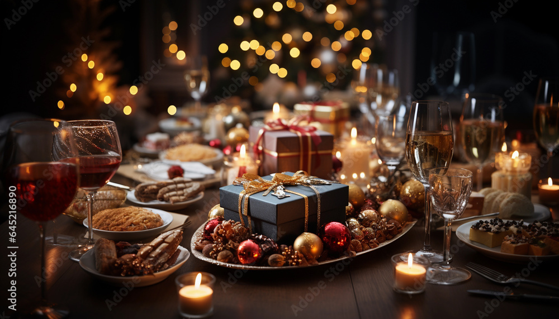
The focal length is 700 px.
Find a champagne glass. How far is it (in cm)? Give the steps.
Location: (429, 154)
Opposite edges: (429, 100), (429, 260)
Size in pixels = 260 - 100 = 160 px
Actual size ≈ 22.2 cm
Distance from the camera = focal length · actual size / size in pixels = 700 · 22.2 / 160 = 97.1 cm
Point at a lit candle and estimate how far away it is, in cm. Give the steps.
Location: (355, 161)
Opposite edges: (355, 128), (355, 182)
Size in pixels = 182 - 128 = 54 px
Actual size ≈ 10.6 cm
Distance from the camera = focal length · actual size / size in pixels = 700 · 10.6 / 54 = 137.4 cm
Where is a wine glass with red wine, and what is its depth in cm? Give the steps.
Location: (95, 164)
Opposite edges: (78, 260), (99, 119)
Size in pixels = √((99 - 78)² + (260 - 119)²) = 143 px
Actual size ≈ 20.1 cm
Distance from the camera = focal length · actual size / size in pixels = 700 · 20.1 / 143 = 98.4 cm
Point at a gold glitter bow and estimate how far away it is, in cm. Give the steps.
Location: (276, 186)
Opposite edges: (233, 184), (330, 182)
Size in pixels = √((330 - 233)² + (184 - 182)²) = 97 px
Actual size ≈ 14.1 cm
Distance from the camera = focal length · actual size / size in pixels = 700 · 14.1 / 97 = 101.8 cm
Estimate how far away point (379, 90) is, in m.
1.736
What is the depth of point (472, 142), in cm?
123.0
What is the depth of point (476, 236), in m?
1.006
